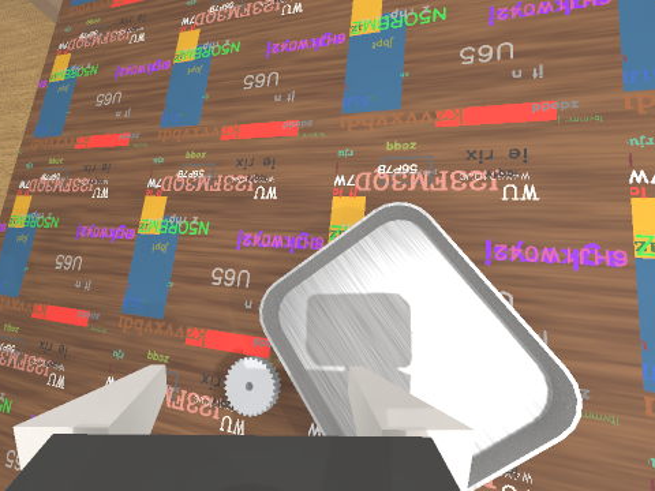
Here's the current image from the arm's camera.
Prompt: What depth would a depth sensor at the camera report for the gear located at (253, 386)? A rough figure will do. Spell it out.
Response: twenty-six centimetres

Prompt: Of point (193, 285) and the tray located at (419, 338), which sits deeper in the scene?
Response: point (193, 285)

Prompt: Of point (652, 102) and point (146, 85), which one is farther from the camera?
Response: point (146, 85)

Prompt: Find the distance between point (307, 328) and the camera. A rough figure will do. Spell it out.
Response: twenty-seven centimetres

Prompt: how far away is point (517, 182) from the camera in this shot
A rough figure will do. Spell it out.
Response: twenty-six centimetres

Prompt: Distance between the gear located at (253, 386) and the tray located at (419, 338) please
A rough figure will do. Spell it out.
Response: twelve centimetres

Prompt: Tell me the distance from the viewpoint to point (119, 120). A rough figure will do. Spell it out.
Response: thirty-six centimetres

